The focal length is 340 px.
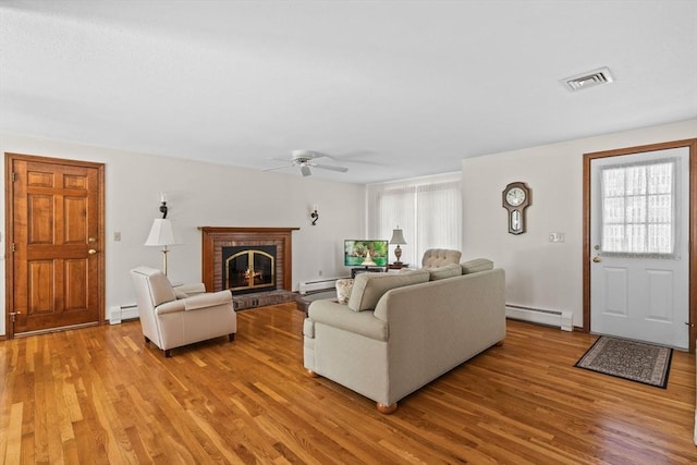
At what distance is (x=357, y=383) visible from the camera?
2.44m

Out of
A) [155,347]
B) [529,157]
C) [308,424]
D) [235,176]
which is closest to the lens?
[308,424]

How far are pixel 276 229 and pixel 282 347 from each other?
2.87 m

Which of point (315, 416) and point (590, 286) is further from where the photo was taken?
point (590, 286)

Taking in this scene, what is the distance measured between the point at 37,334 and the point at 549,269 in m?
6.24

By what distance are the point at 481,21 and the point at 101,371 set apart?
383 cm

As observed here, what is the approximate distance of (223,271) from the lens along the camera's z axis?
5.57 meters

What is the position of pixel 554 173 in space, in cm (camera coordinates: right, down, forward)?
(259, -74, 429)

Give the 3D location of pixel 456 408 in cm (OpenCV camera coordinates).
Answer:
(74, 120, 234)

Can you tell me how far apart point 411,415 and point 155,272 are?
2.75 m

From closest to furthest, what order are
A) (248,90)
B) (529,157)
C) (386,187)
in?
(248,90)
(529,157)
(386,187)

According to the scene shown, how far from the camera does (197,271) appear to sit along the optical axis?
529cm

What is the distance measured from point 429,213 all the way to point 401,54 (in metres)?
4.72

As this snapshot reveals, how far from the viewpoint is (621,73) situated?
2.40 metres

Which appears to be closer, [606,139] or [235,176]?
[606,139]

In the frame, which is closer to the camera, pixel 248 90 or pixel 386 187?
pixel 248 90

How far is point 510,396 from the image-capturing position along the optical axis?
2504 mm

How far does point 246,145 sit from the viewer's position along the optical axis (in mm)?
4367

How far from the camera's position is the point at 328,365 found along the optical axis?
2674 millimetres

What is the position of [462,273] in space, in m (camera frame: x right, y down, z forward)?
(1.08, 0.39, 3.26)

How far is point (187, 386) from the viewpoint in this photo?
8.86 feet

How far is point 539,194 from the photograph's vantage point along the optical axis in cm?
443

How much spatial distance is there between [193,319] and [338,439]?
7.03ft
